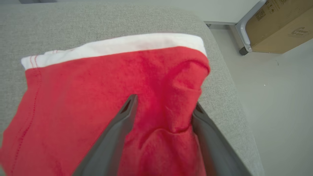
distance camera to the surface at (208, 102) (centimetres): 15.7
